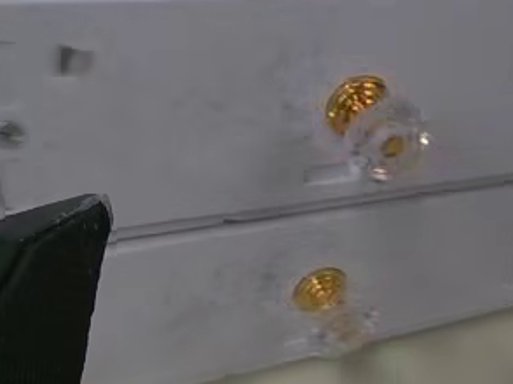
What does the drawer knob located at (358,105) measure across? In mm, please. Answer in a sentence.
The breadth of the drawer knob located at (358,105) is about 17 mm.
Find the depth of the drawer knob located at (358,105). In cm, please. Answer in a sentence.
The drawer knob located at (358,105) sits 14.1 cm from the camera.
